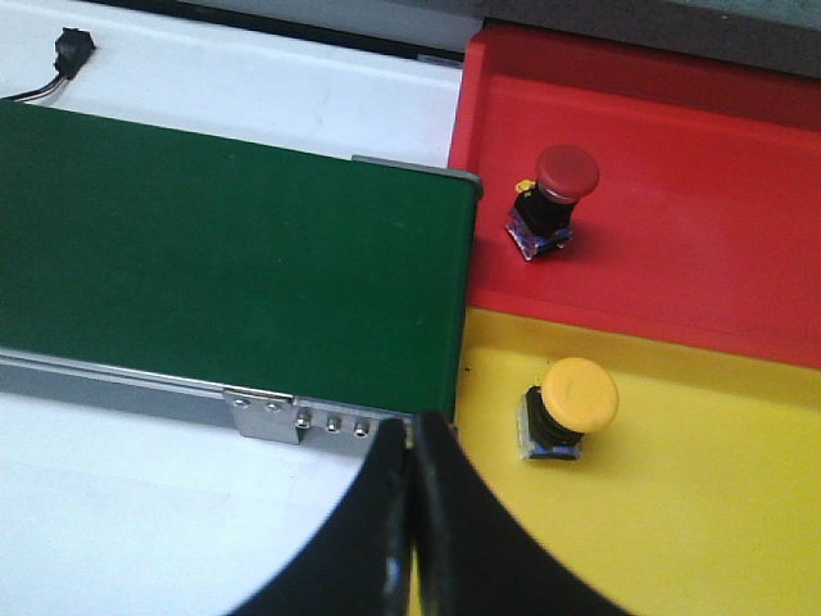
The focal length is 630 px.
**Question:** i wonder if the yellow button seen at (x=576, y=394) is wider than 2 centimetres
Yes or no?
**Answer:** Yes

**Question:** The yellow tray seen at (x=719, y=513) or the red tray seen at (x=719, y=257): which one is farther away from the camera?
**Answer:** The red tray

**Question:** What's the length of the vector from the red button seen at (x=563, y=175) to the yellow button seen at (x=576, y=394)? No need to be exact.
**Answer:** About 13 centimetres

